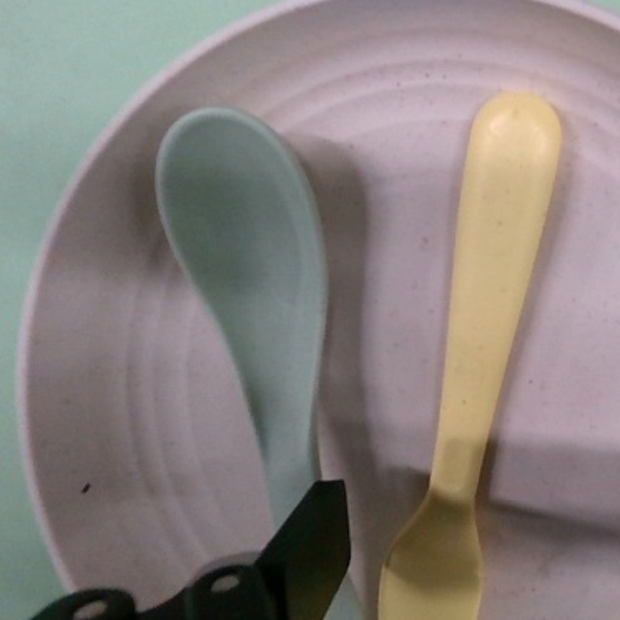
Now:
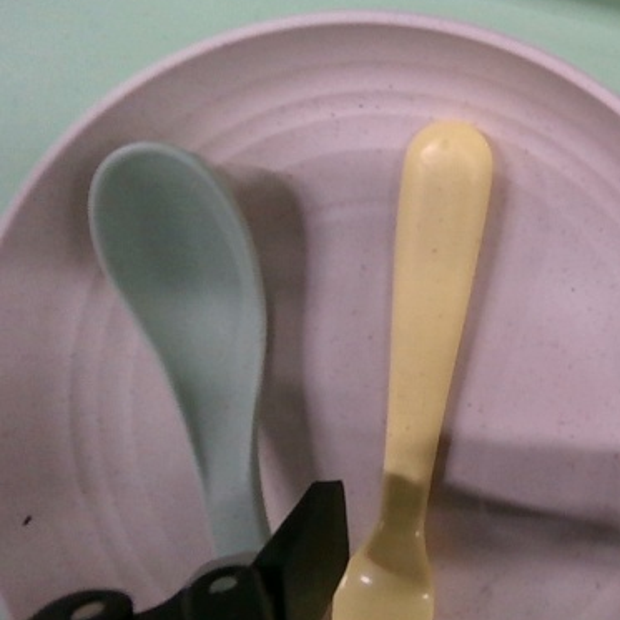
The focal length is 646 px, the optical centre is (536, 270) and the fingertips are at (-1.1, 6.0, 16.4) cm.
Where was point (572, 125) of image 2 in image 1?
out of view
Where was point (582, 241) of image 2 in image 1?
out of view
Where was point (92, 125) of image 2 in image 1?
[161, 89]
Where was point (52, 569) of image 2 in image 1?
[109, 536]
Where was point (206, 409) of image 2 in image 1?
[265, 381]
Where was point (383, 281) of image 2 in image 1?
[444, 254]
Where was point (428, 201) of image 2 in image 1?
[494, 173]
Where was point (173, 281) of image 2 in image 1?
[236, 250]
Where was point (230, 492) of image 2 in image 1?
[289, 464]
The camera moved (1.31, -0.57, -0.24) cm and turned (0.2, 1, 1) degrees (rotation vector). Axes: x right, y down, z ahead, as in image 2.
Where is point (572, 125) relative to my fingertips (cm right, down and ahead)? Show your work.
Match in image 1: out of view, so can't triangulate
Depth ≈ 14.8 cm
Right of the camera = (x − centre x) × depth / focal length = (572 − 536) × 14.8 / 646 = 0.8 cm
Down from the camera = (y − centre y) × depth / focal length = (125 − 270) × 14.8 / 646 = -3.3 cm
Offset = (right, down, depth) − fingertips = (0.8, -3.3, 14.8) − (-1.1, 6.0, 16.4) = (1.9, -9.3, -1.6) cm
Between the fingers? no
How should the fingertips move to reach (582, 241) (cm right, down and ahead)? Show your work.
Match in image 1: out of view, so can't triangulate
Depth ≈ 15.7 cm
Right of the camera = (x − centre x) × depth / focal length = (582 − 536) × 15.7 / 646 = 1.1 cm
Down from the camera = (y − centre y) × depth / focal length = (241 − 270) × 15.7 / 646 = -0.7 cm
Offset = (right, down, depth) − fingertips = (1.1, -0.7, 15.7) − (-1.1, 6.0, 16.4) = (2.2, -6.7, -0.7) cm
Between the fingers? no
